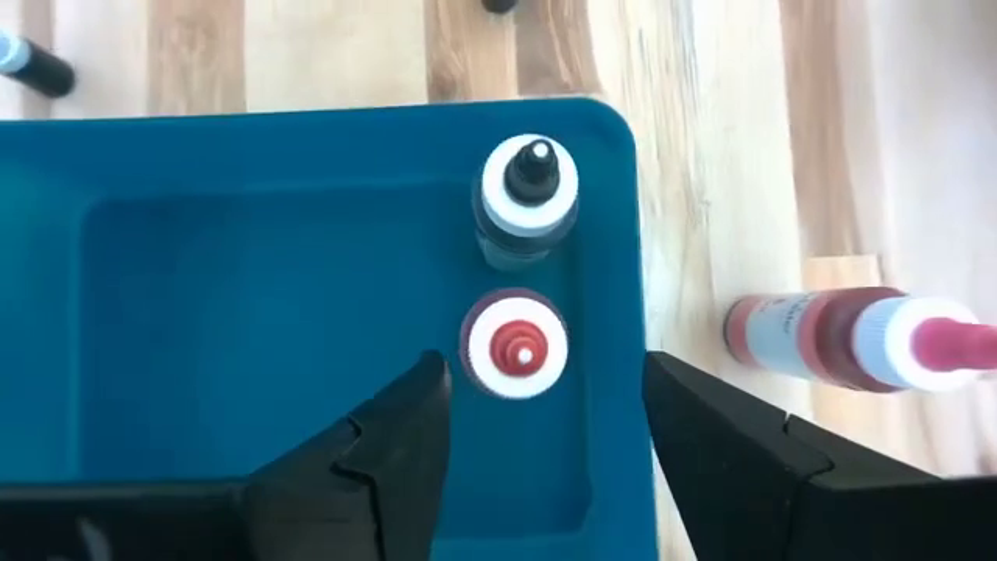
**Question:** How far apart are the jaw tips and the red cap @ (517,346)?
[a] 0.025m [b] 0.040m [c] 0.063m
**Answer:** a

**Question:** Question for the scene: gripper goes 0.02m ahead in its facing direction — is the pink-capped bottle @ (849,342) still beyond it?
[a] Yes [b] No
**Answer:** a

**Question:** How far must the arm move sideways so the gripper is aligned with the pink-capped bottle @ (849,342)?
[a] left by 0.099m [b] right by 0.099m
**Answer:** b

